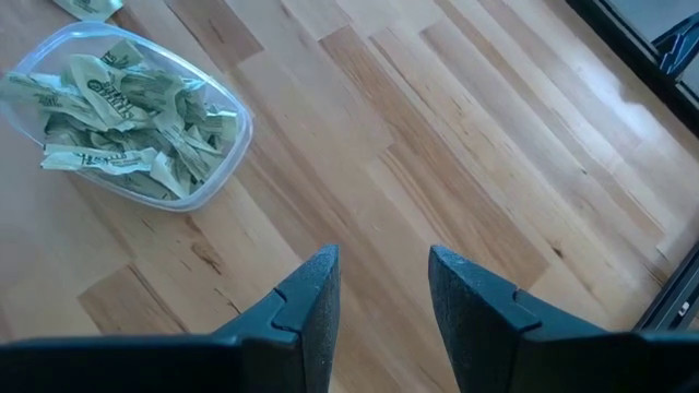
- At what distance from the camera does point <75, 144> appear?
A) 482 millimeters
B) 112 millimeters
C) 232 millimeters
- C
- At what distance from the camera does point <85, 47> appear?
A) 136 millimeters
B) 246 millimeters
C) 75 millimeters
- B
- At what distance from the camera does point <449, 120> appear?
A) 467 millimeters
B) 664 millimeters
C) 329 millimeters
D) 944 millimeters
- C
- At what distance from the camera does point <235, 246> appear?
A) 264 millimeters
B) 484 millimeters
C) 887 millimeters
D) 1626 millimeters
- A
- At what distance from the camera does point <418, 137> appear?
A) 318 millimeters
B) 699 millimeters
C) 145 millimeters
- A
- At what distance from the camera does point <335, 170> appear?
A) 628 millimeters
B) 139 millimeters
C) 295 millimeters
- C
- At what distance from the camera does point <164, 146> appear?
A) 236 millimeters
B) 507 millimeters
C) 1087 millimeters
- A
